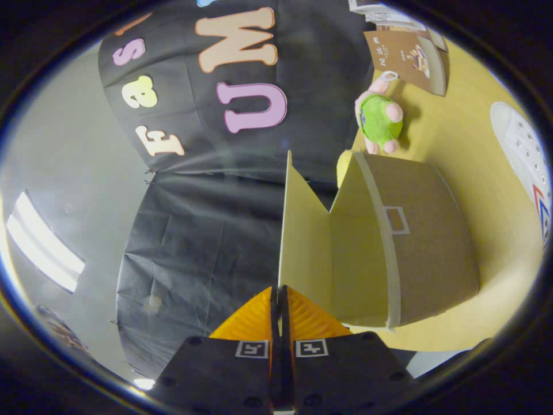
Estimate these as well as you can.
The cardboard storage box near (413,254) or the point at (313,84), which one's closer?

the cardboard storage box near (413,254)

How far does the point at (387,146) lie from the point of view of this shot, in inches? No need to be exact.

roughly 14 inches

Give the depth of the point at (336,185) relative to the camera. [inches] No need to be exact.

roughly 42 inches

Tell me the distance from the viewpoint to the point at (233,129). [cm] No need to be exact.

roughly 87 centimetres

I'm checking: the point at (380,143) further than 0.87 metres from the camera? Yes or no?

no

